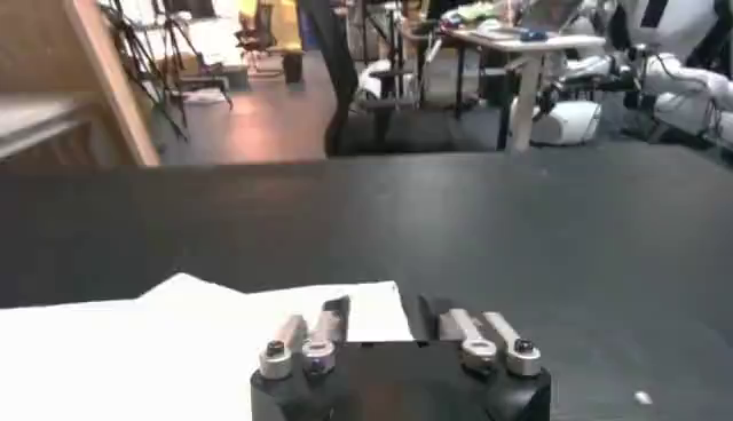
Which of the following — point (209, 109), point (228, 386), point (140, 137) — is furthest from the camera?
point (209, 109)

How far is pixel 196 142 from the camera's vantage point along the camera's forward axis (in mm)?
3230

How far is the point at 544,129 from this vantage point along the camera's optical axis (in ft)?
8.538

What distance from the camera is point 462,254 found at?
0.314 metres

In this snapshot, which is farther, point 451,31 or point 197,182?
point 451,31

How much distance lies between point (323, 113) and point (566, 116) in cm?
225.2

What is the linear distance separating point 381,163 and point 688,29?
1645mm

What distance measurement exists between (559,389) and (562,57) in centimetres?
178.5

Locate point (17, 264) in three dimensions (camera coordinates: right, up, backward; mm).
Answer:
(-318, -45, -335)

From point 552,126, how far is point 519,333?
2670 millimetres

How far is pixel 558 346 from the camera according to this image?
231 mm

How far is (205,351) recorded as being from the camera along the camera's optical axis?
239 millimetres

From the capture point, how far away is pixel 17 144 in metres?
0.824

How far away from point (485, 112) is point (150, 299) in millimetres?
3480

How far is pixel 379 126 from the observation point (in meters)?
1.476

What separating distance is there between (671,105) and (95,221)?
1842 mm

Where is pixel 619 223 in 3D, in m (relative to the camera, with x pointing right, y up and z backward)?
(0.229, -0.007, -0.339)

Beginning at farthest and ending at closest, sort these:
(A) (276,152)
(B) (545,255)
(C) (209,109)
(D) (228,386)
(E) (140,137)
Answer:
(C) (209,109) > (A) (276,152) > (E) (140,137) > (B) (545,255) > (D) (228,386)

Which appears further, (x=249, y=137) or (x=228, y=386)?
(x=249, y=137)

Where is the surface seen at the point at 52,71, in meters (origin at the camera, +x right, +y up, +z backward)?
(-0.978, 0.444, -1.139)

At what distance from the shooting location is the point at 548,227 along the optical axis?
0.342m

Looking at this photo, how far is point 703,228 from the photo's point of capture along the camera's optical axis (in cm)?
32.8

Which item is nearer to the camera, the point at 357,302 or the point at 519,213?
the point at 357,302
